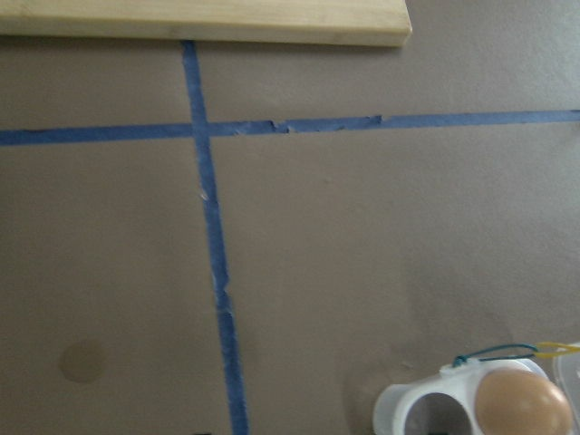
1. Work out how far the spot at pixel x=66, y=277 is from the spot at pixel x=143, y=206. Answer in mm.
It comes to 58 millimeters.
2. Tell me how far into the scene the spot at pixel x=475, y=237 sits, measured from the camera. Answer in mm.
300 millimeters.
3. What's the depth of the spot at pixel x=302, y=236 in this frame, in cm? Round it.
It's 27 centimeters away.
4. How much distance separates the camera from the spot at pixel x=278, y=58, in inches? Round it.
12 inches.
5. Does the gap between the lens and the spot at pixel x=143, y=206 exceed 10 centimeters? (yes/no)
Yes.
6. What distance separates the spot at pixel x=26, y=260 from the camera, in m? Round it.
The spot at pixel x=26, y=260 sits about 0.23 meters away.
